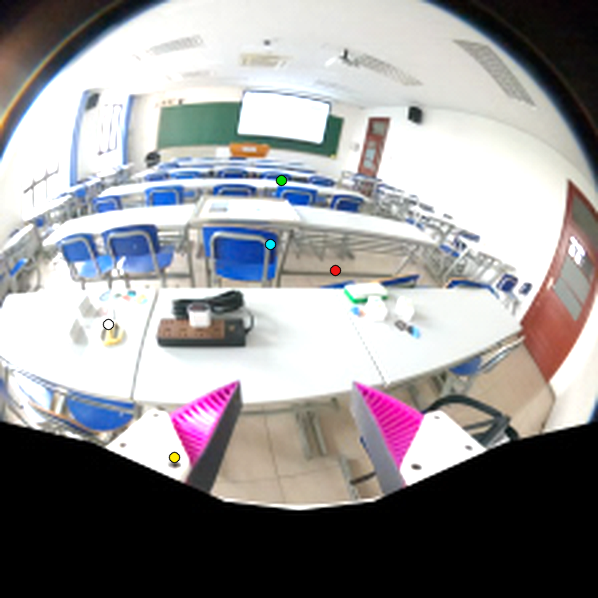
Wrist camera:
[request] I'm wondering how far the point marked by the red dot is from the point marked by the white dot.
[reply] Around 224.5 cm.
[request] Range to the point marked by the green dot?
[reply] Around 262.6 cm.
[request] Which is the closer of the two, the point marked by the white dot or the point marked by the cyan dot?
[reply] The point marked by the white dot.
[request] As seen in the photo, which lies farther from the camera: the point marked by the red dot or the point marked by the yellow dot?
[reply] The point marked by the red dot.
